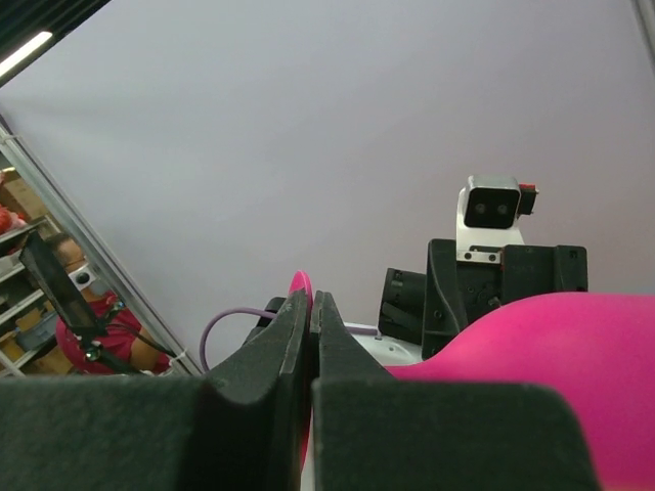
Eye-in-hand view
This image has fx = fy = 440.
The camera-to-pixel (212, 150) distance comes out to 78cm.
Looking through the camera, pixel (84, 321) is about 74cm away.
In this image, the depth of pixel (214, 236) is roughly 84cm.
